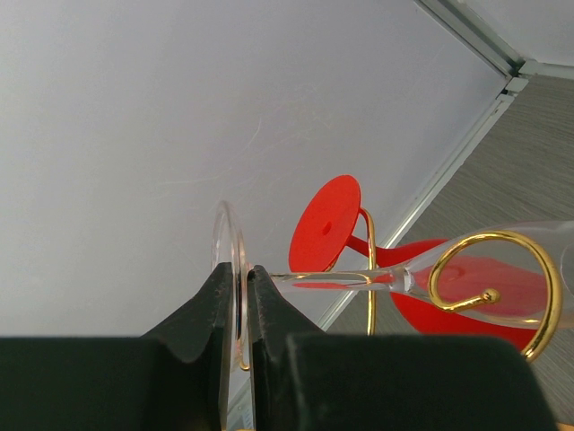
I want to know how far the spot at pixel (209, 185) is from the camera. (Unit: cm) 65.9 cm
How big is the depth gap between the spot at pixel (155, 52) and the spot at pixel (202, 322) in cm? 46.0 cm
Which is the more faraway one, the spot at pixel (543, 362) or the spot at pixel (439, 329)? the spot at pixel (543, 362)
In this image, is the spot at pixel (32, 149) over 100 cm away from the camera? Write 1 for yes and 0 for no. 0
